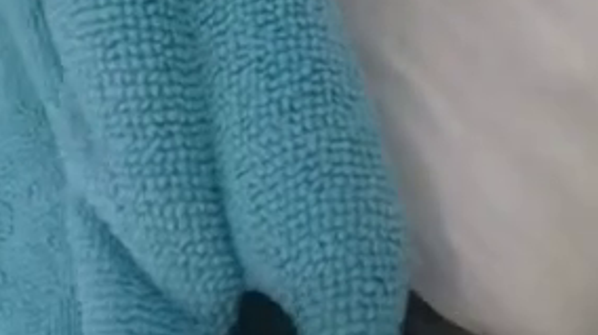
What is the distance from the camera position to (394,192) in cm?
10.8

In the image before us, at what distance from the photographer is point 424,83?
0.108m

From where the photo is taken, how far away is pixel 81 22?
0.405 feet

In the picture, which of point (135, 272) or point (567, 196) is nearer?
point (567, 196)

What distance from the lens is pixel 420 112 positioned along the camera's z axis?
108mm

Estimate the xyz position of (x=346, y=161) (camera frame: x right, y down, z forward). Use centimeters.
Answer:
(0.7, -0.1, 10.8)

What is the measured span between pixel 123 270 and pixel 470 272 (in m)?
0.061

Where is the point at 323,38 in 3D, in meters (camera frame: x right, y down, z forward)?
(0.004, -0.021, 0.117)

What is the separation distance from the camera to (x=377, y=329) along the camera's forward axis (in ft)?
0.327

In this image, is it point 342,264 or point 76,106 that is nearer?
point 342,264

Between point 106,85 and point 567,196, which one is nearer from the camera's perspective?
point 567,196

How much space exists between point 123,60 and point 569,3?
0.073 meters

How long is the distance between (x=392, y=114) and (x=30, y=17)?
0.090 meters

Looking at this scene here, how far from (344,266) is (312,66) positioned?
0.034 metres

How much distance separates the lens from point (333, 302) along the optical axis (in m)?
0.101

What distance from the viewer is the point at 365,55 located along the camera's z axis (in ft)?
0.394

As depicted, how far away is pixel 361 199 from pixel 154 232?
36 mm

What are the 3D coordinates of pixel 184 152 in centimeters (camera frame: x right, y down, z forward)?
(-2.0, -0.2, 11.8)

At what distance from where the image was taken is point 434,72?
10.8cm

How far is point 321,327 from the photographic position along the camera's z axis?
10.1 cm

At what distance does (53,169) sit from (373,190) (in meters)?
0.076
